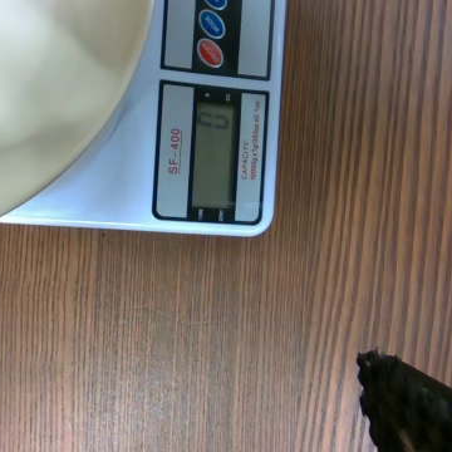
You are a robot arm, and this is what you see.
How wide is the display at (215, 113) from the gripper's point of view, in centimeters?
Around 1.9 cm
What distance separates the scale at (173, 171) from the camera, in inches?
Around 7.9 in
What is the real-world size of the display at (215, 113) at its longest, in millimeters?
Around 52 mm
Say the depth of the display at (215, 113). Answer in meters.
Around 0.202 m
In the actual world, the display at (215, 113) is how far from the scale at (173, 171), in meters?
Around 0.035 m
